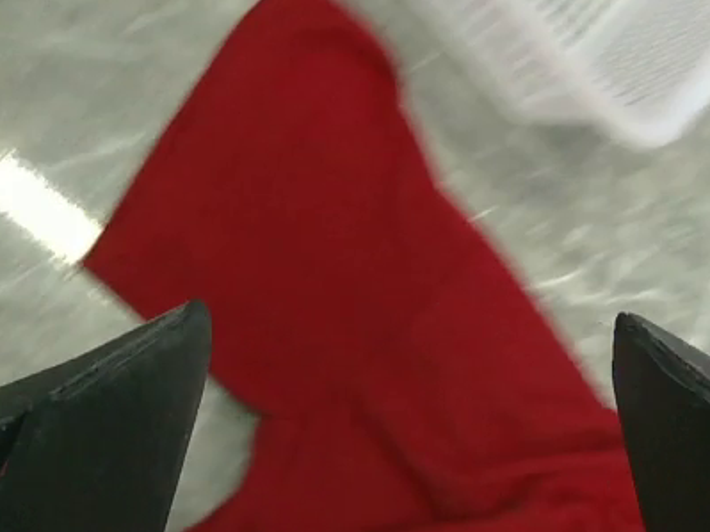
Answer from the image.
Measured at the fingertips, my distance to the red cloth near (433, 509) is 24.1 cm.
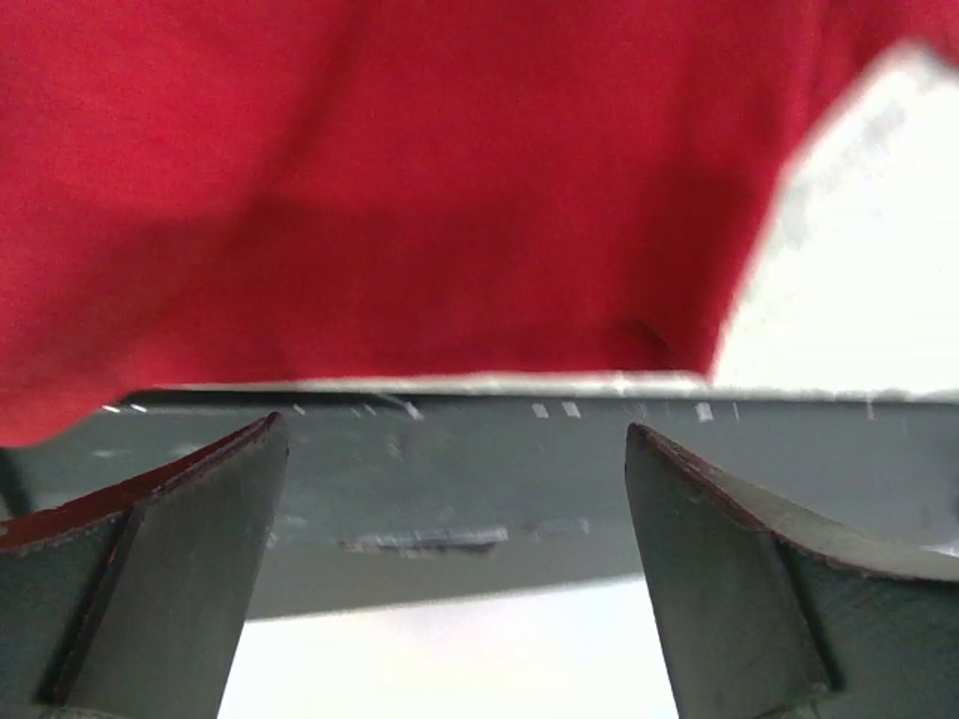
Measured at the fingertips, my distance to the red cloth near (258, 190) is 7.2 cm.
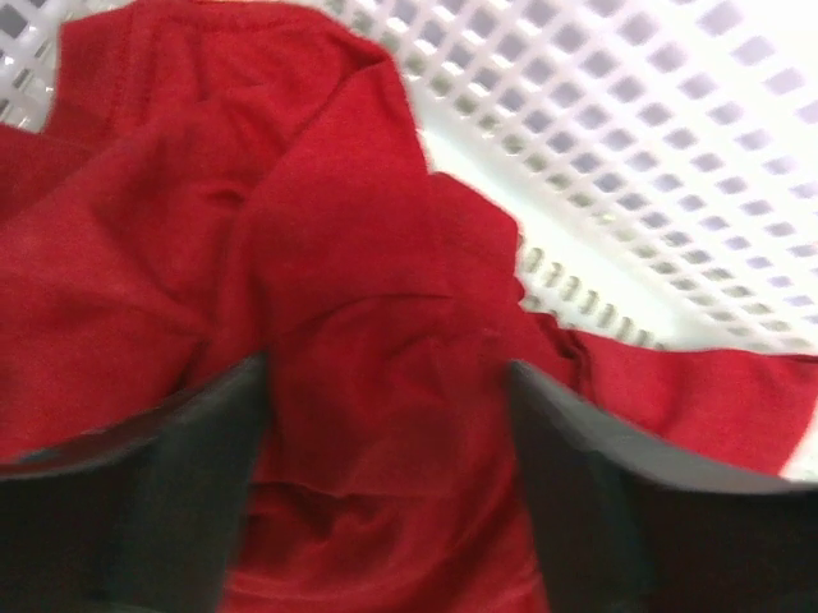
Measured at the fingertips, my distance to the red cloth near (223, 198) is 7.3 cm.
